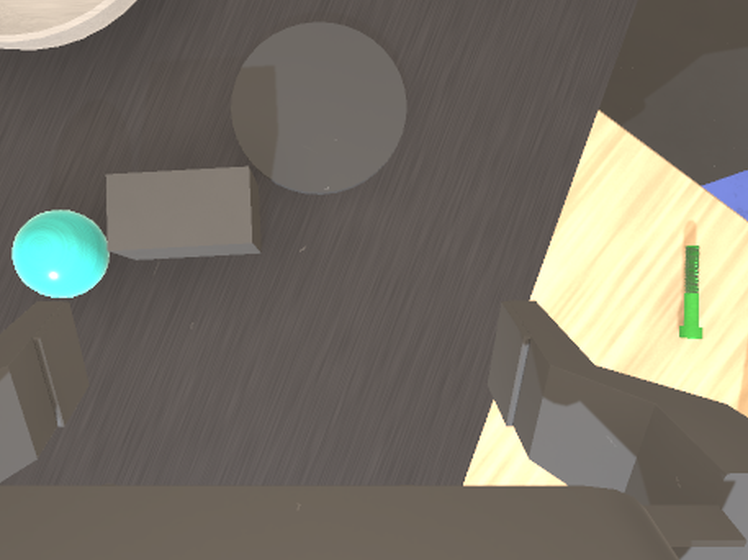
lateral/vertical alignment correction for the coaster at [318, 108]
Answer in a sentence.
Jog 0.7 centimeters right and 2.2 centimeters up.

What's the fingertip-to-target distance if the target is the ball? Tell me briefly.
About 14.9 centimeters.

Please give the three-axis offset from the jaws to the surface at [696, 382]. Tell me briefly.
About 18.7 centimeters right, 9.3 centimeters down and 10.8 centimeters forward.

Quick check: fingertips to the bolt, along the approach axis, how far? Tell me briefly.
Roughly 12.3 centimeters.

